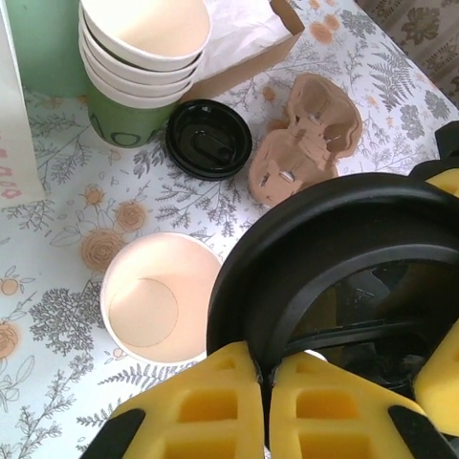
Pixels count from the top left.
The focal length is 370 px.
- If you edit the photo so the open cream paper cup and the dark black round lid near x=333, y=229 trade places, would the open cream paper cup then be on the right or left of the dark black round lid near x=333, y=229?
- Right.
- If you set aside whichever of the dark black round lid near x=333, y=229 and the brown moulded-pulp cup carrier is farther from the camera, is the brown moulded-pulp cup carrier what remains?
- No.
- Making a collage where they overlap and the real depth order is kept, which of the dark black round lid near x=333, y=229 or the loose black lid near x=207, y=138 goes in front?
- The dark black round lid.
- Would swinging the camera right bring the brown moulded-pulp cup carrier closer to the middle of the image?
- Yes.
- Spin the picture half a turn in its own plane. Which side of the open cream paper cup is the brown moulded-pulp cup carrier on then, left or right?
- Left.
- Working up from the photo's lower edge, would the open cream paper cup be met sooner than the brown moulded-pulp cup carrier?
- Yes.
